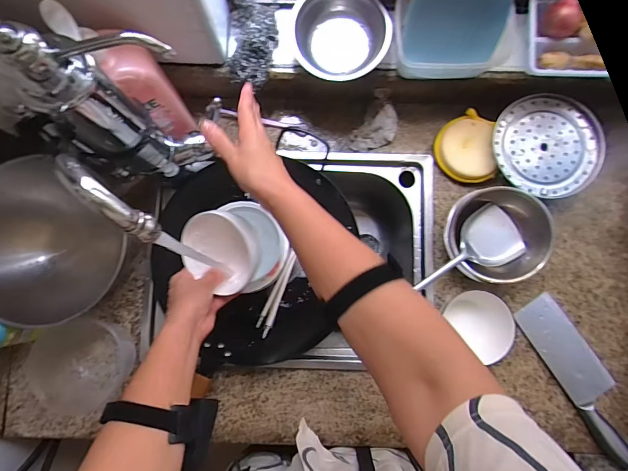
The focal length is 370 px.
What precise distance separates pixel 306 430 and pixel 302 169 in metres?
0.395

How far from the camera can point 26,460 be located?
2.088ft

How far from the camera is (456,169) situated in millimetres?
616

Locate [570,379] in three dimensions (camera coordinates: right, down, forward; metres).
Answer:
(0.422, 0.236, 0.610)

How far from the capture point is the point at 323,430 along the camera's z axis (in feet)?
1.950

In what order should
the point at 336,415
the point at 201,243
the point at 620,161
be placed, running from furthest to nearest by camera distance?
the point at 620,161 → the point at 336,415 → the point at 201,243

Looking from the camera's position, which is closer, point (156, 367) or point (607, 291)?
point (156, 367)

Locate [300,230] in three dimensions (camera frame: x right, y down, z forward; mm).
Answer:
(-13, -5, 378)

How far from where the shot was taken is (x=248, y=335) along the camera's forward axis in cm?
62.9

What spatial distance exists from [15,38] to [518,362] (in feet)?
2.408

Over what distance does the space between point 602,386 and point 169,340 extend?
0.645m

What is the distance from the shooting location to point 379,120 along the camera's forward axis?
0.634 meters

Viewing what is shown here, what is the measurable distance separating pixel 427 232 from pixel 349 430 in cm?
34.6

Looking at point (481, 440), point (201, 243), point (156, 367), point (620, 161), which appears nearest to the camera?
point (481, 440)

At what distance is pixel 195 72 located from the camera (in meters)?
0.577

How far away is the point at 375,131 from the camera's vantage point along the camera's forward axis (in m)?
0.637

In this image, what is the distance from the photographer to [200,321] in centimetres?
46.3

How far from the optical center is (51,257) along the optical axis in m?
0.604

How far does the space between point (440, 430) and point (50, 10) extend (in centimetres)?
52.2

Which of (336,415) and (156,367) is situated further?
(336,415)

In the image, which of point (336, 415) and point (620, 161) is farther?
point (620, 161)

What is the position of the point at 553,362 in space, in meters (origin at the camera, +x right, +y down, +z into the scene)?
(0.402, 0.213, 0.623)

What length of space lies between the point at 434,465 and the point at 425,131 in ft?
1.743
